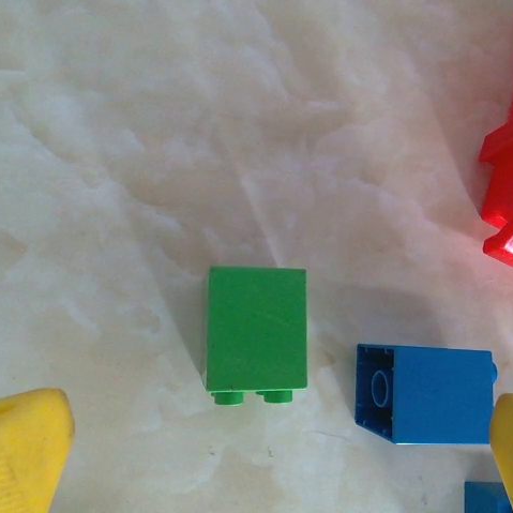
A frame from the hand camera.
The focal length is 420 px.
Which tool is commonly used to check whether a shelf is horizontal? A spirit level
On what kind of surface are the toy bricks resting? The toy bricks are resting on a pale, marbled surface.
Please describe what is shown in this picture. The picture shows a green toy brick, blue toy bricks and part of a red plastic object on a pale, marbled surface, with yellow gripper fingertips at the lower edges.
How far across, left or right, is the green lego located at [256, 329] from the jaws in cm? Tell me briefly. Approximately 0.8 centimeters to the left.
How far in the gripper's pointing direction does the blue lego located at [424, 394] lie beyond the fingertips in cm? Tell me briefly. 3.7 centimeters along the approach axis.
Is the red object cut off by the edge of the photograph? Yes, the red object is only partly in view.
